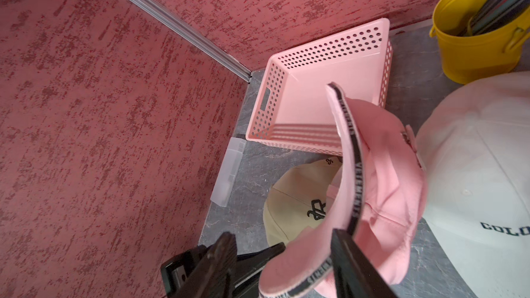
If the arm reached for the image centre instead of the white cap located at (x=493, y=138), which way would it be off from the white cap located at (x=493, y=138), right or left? left
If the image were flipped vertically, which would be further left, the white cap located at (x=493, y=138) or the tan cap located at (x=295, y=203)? the tan cap
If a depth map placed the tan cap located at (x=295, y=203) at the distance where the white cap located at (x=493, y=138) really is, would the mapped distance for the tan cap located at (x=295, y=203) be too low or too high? too low
